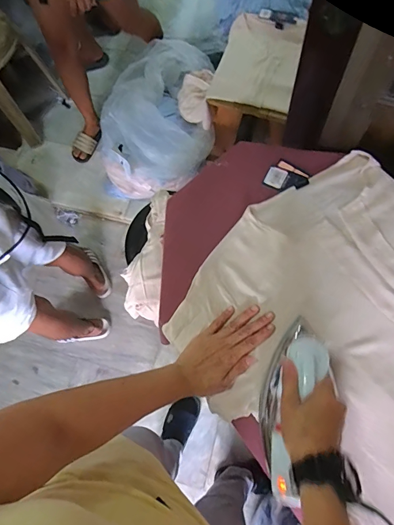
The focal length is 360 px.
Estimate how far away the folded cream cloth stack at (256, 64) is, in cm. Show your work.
Edges: (258, 15), (239, 104)
Actual size ~ 27.4 cm
Apparent size = sqrt((258 - 239)**2 + (104 - 15)**2) = 91 px
Distance from the camera = focal length * actual size / apparent size = 360 * 27.4 / 91 = 108.4 cm
